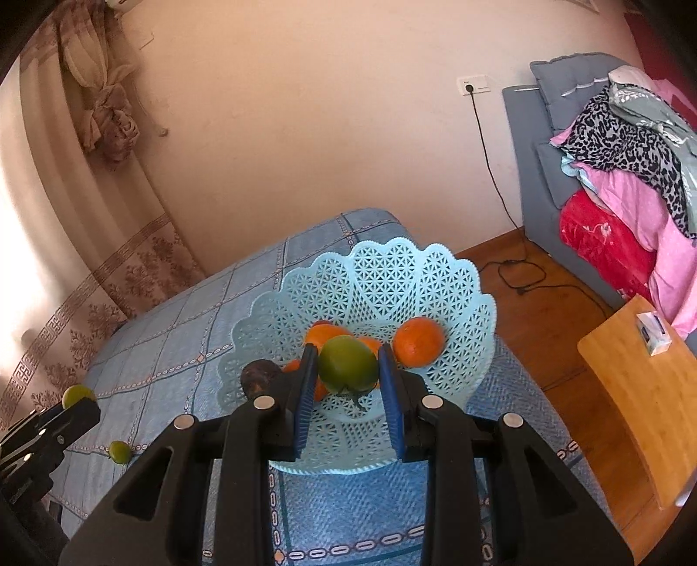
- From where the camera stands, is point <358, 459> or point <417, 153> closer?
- point <358, 459>
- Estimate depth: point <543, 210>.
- 1048 millimetres
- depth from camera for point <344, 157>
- 1031 millimetres
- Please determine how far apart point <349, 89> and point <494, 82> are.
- 727 millimetres
